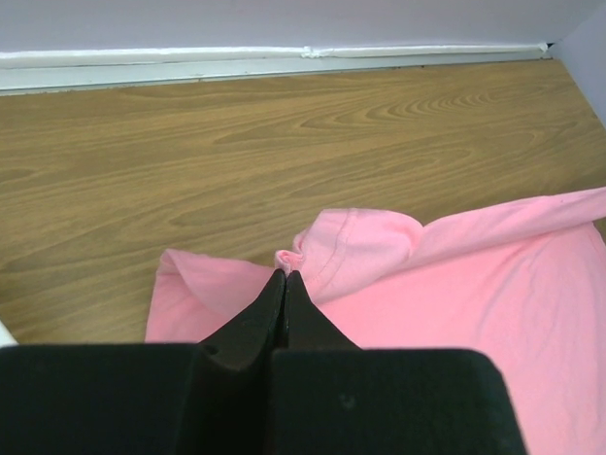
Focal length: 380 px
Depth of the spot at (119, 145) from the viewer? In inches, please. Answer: ~13.0 inches
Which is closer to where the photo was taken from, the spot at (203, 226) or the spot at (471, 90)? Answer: the spot at (203, 226)
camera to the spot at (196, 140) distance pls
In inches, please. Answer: ~14.1 inches
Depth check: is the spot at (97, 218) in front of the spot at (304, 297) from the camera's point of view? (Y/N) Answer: N
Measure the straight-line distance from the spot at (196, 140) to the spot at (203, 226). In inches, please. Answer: ~3.4 inches
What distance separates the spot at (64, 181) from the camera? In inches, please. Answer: ~11.8 inches
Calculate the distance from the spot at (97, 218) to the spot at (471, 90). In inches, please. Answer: ~20.8 inches
